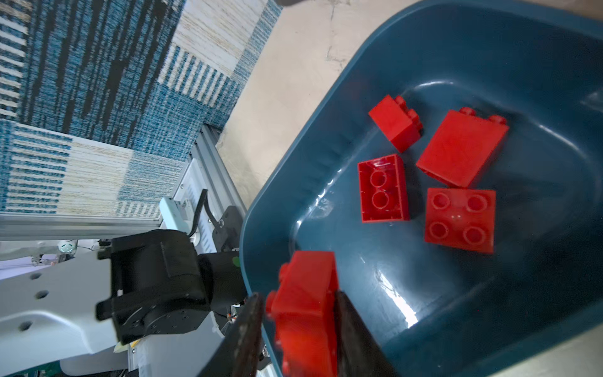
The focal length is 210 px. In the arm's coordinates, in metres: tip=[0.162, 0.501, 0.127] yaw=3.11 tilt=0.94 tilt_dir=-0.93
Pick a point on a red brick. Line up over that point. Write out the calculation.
Red brick: at (307, 309)
Spot straight below the gripper: (385, 276)
Error right in the picture ≈ 0.016 m (as if seen from straight overhead; perspective puts the point's pixel left of the landing spot)
Error up in the picture ≈ 0.005 m (as if seen from straight overhead; perspective puts the point's pixel below the landing spot)
Picture right, in the arm's axes = (cos(yaw), sin(yaw)) = (cos(3.11), sin(3.11)) = (-1.000, 0.032)
Picture up, in the arm's axes = (-sin(yaw), cos(yaw)) = (-0.032, -1.000)
Move = error right · picture right + error up · picture up = 0.016 · (-1.000, 0.032) + 0.005 · (-0.032, -1.000) = (-0.016, -0.004) m
New position = tip + move = (0.162, 0.501) + (-0.016, -0.004) = (0.146, 0.497) m
Distance to move = √((-0.016)² + (-0.004)²) = 0.016 m
Lined up before the move (within 0.02 m)? 0.016 < 0.02, so yes
